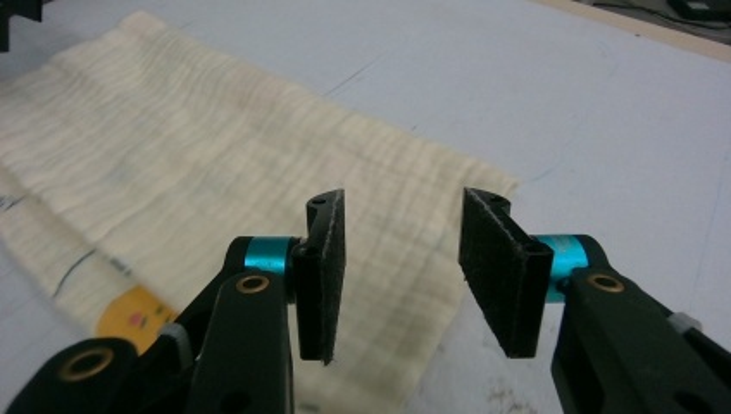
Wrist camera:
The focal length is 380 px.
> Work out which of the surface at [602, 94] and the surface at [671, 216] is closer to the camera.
surface at [671, 216]
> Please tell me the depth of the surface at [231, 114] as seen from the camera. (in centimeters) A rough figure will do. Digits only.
22
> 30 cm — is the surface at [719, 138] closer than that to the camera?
Yes.
